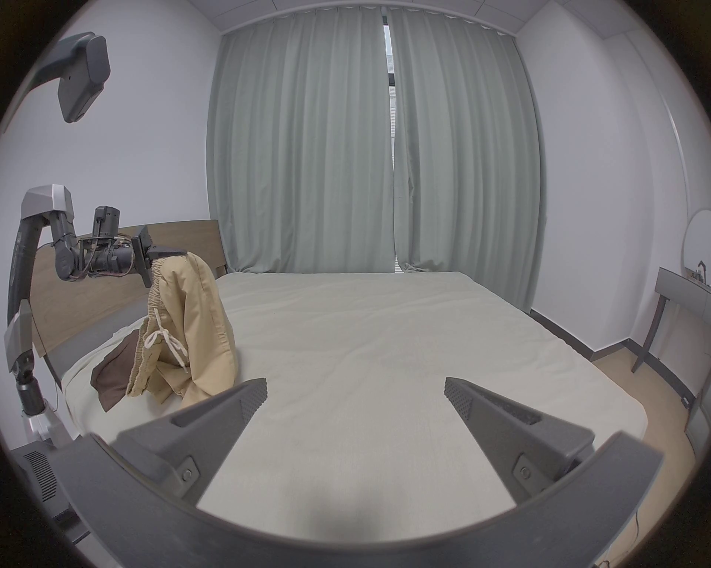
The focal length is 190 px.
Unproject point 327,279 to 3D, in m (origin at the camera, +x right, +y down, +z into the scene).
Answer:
(-0.185, -0.036, 1.305)

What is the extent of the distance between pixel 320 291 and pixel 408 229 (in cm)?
80.2

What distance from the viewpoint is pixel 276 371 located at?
0.473 m

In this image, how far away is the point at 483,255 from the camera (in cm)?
136.1

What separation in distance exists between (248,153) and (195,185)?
1.640 feet

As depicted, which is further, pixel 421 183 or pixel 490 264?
pixel 490 264

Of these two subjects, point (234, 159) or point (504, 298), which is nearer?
point (234, 159)

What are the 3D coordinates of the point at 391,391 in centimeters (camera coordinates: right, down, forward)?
(8.4, 24.6, 40.6)

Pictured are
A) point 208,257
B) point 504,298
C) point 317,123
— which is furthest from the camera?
point 504,298

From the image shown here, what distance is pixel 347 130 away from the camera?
45.34 inches

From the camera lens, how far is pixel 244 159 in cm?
122.4

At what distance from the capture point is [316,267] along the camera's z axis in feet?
4.968

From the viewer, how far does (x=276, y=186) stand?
4.234 feet

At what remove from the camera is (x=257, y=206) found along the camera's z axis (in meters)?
1.341

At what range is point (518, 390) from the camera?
345 mm

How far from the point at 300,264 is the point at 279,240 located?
255mm

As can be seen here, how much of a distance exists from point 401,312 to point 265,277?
1.056 metres

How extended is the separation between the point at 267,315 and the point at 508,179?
74.01 inches

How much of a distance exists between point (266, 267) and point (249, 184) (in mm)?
684

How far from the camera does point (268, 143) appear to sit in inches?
46.95

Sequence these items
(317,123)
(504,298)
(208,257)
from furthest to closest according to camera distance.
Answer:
(504,298) → (208,257) → (317,123)

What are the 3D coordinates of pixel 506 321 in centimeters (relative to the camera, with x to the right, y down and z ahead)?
(63.5, 15.5, 67.1)

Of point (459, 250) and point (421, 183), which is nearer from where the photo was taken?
point (421, 183)
